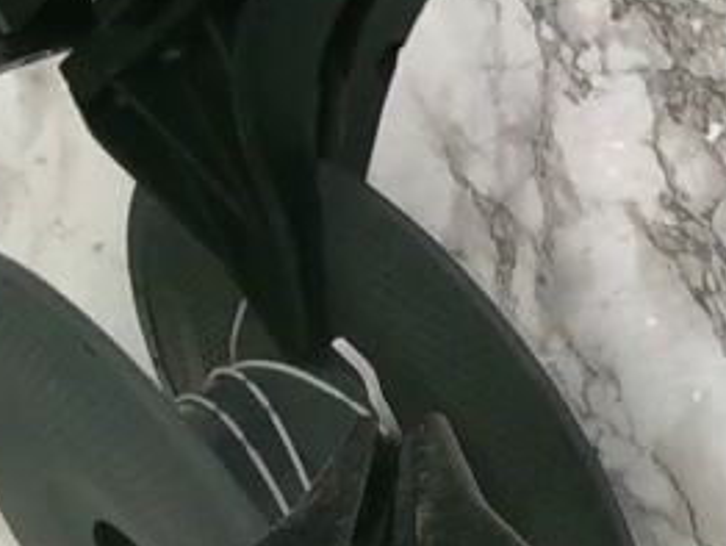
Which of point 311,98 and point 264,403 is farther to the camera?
point 264,403

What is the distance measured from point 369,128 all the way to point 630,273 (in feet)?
0.677

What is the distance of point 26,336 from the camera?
217 millimetres

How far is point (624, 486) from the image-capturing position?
39.0 cm

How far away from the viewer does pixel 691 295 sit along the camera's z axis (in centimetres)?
40.6

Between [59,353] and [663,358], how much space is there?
0.257 m

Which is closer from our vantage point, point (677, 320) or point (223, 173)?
point (223, 173)

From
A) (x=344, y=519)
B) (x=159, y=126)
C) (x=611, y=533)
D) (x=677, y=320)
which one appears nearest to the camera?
(x=344, y=519)

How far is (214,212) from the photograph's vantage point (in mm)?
256

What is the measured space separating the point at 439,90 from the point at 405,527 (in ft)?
1.248

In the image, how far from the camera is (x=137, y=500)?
8.26 inches

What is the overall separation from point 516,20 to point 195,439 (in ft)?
1.065

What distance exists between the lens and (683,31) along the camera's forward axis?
442mm

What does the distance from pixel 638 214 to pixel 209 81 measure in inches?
9.51

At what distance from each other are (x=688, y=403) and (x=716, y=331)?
0.030 metres

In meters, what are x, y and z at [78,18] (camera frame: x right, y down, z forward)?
(-0.058, -0.052, 0.228)

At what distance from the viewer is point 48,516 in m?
0.263

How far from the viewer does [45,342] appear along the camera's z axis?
211mm

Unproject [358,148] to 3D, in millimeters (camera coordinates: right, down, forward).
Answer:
(-1, -27, 240)

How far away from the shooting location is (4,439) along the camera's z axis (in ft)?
0.838

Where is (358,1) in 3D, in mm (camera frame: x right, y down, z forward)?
(-1, -51, 207)

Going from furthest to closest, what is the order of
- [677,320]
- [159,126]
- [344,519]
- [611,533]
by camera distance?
[677,320]
[159,126]
[611,533]
[344,519]

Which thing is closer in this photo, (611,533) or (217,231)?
(611,533)
